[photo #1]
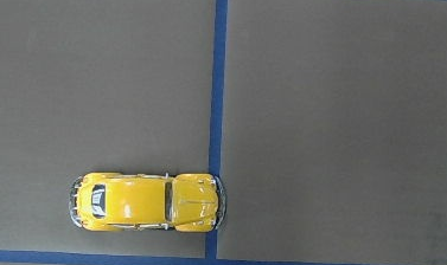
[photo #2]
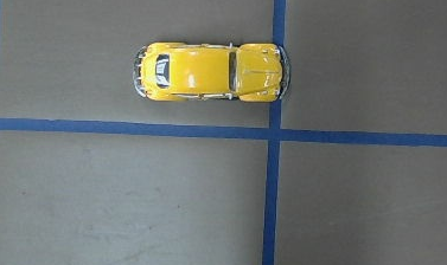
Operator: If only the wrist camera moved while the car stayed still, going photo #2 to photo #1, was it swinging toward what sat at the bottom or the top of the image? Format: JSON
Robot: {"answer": "the top"}
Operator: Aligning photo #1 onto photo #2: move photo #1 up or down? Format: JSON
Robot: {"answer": "up"}
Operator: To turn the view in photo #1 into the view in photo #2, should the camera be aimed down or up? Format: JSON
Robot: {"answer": "down"}
